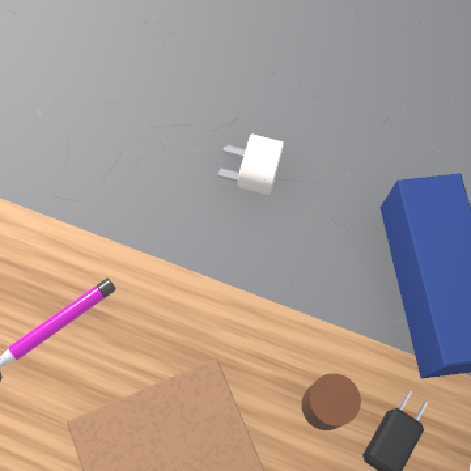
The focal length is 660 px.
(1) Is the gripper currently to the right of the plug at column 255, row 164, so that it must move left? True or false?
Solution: false
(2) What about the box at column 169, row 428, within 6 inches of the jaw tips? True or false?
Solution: false
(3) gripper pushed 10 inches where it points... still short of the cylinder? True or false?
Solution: false
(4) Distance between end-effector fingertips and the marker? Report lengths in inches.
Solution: 14.0 inches
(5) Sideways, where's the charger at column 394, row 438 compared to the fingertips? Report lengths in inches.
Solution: right by 4.4 inches
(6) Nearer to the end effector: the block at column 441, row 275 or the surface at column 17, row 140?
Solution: the block at column 441, row 275
